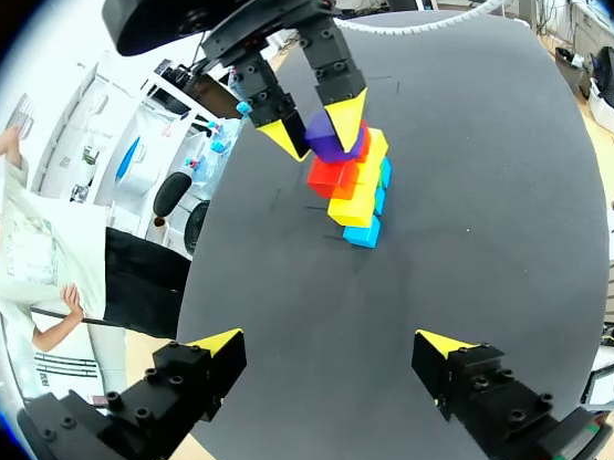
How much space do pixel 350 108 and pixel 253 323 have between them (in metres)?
0.302

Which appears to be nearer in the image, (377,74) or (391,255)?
(391,255)

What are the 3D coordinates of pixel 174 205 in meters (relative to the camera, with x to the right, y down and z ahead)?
(-0.731, -0.148, 1.129)

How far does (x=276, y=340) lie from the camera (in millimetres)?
289

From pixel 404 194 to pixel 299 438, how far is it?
356 mm

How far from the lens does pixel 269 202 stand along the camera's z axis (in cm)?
36.8

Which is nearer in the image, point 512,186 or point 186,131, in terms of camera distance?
point 512,186

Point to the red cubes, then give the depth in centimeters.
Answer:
(328,176), 17.6 centimeters

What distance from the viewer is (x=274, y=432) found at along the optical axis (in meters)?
0.242

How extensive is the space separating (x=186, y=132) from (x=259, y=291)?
1.423m

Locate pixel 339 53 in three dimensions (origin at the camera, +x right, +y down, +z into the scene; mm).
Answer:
(14, -93, 96)

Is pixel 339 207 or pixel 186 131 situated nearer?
pixel 339 207

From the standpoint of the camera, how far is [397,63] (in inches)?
13.11

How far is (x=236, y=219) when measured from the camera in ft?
1.307

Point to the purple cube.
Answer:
[332, 136]

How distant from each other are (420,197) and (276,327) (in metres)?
0.250

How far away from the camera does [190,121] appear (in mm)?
1297

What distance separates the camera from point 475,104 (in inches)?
9.37

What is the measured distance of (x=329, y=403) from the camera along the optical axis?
0.225m
